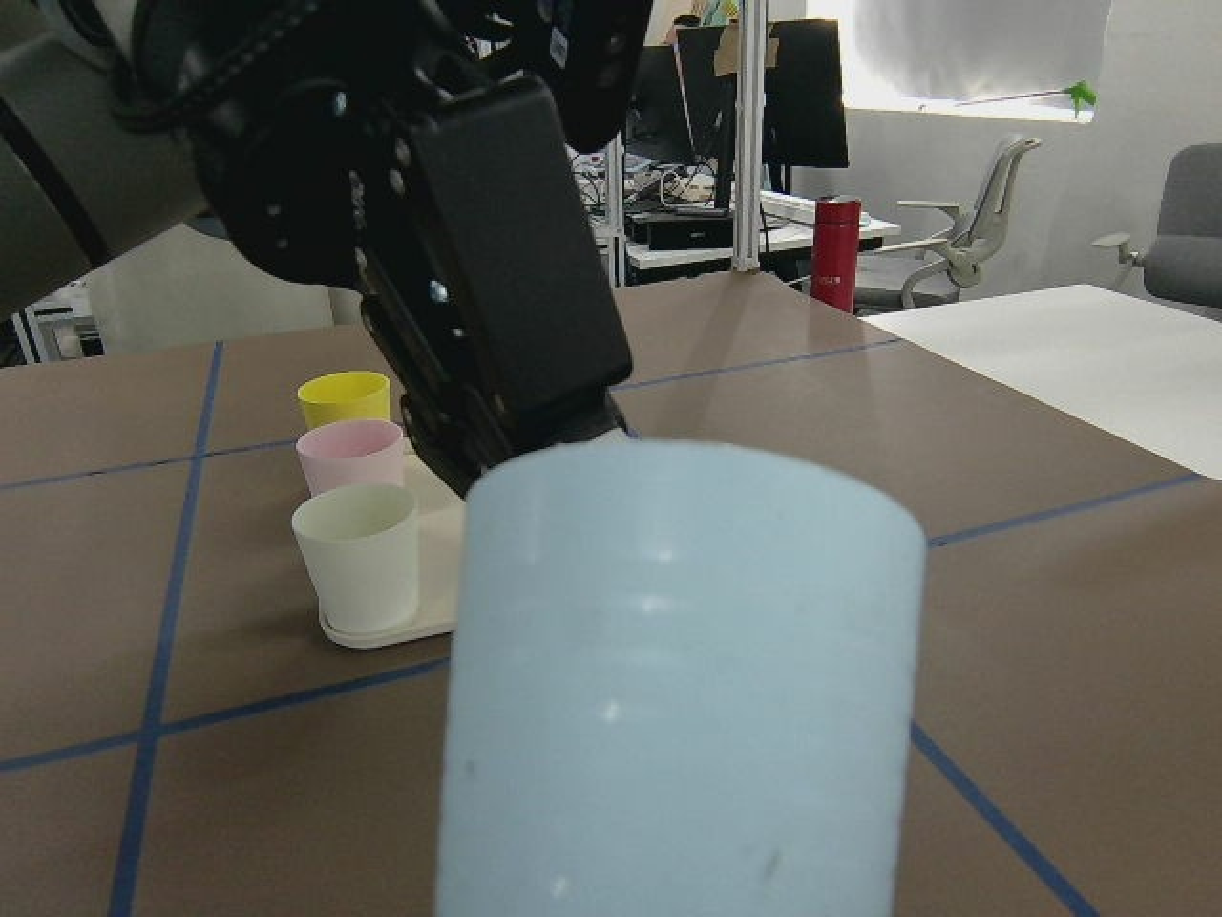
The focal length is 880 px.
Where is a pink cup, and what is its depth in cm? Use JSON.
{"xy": [340, 453], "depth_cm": 67.9}
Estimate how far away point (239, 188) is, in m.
0.227
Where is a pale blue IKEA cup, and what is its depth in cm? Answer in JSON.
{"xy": [684, 640], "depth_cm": 12.9}
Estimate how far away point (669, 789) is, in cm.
12.7
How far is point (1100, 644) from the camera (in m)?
0.536
